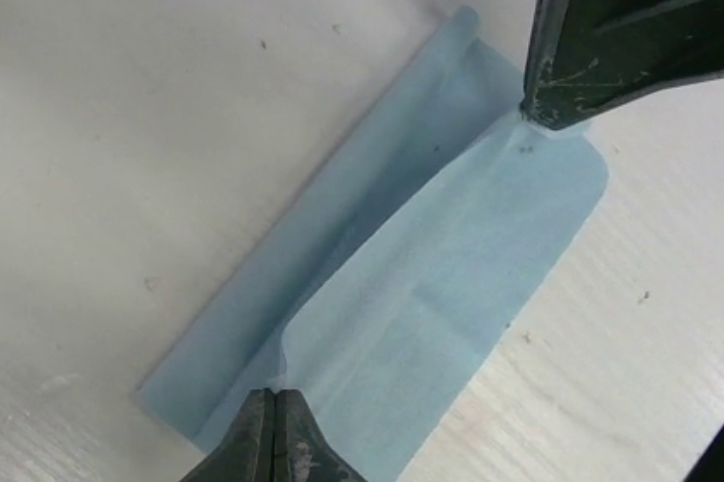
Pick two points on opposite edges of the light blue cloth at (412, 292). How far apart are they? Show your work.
Actual size ≈ 6.7 cm
Edge pixels: (297, 199), (487, 354)
Size in pixels = sqrt((487 - 297)^2 + (354 - 199)^2) = 245 px
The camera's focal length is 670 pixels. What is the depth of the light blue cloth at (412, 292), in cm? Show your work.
Distance = focal length * actual size / size in pixels = 670 * 6.7 / 245 = 18.3 cm
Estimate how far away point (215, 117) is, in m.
0.17
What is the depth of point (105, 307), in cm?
16.7
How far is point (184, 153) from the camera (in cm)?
17.2
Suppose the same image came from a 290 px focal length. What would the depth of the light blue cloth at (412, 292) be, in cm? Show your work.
Distance = focal length * actual size / size in pixels = 290 * 6.7 / 245 = 7.9 cm
